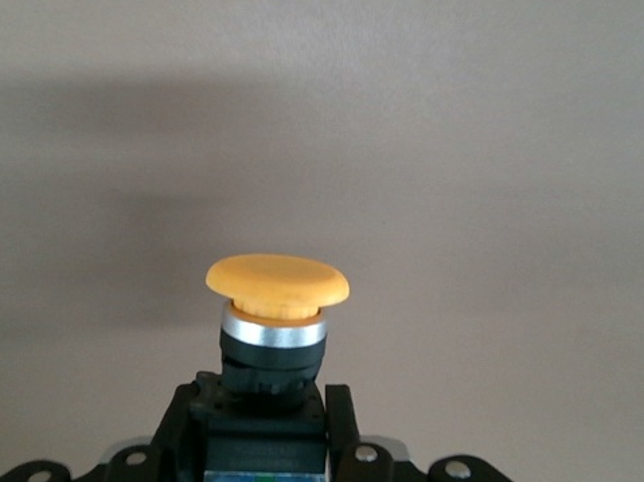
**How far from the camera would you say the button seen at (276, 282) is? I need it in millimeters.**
146 mm

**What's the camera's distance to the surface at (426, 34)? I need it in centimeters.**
27 cm

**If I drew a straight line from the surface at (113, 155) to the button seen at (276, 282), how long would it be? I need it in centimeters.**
17 cm

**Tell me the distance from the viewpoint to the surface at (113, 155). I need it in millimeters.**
268 mm

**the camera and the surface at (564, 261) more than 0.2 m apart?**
Yes

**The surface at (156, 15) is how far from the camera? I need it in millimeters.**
251 mm

